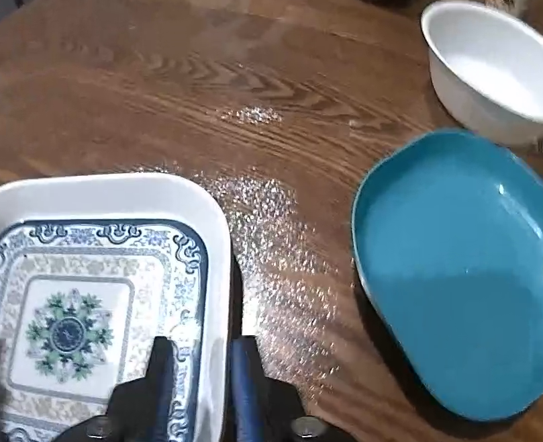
Please tell me the depth of the teal plate @ (471, 273) as seen from the camera.
A: 7.4 in
B: 4.8 in
A
Please tell me the depth of the spot at (45, 311) as seen from the camera.
A: 2.6 in
B: 6.5 in
C: 4.1 in
B
Please tell me the depth of the medium white bowl @ (498, 70) as seen from the camera.
A: 10.2 in
B: 22.0 in
A
